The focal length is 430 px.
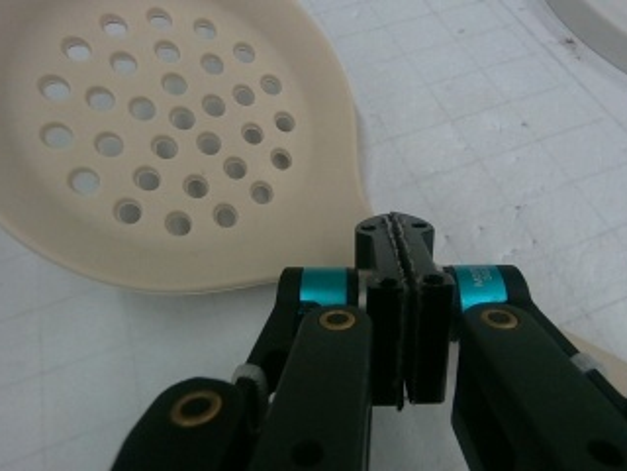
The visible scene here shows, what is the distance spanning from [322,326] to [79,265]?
6.3cm

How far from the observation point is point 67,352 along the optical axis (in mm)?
120

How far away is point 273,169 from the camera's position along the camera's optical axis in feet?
0.40

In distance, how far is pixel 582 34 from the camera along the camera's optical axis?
163 millimetres

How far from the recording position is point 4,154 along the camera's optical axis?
0.11 meters

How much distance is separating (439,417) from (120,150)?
0.333 ft

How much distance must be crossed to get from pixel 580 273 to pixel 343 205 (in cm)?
7.1

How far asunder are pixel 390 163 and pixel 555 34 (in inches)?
3.86

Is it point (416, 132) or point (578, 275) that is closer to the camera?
point (578, 275)

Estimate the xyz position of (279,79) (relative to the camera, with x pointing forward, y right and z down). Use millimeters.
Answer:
(137, -11, -50)

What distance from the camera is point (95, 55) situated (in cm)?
12.1

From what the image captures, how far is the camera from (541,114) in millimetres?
147

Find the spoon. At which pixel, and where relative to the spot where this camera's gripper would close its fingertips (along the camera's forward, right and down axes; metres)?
(155, 138), offset (0.002, -0.058, -0.032)

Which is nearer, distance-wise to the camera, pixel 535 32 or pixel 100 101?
pixel 100 101

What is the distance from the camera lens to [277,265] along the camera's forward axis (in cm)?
10.5

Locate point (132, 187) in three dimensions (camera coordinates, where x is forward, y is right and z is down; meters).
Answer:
(0.103, -0.042, -0.011)

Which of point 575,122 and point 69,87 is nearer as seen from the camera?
point 69,87

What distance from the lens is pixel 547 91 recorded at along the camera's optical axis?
15.2cm
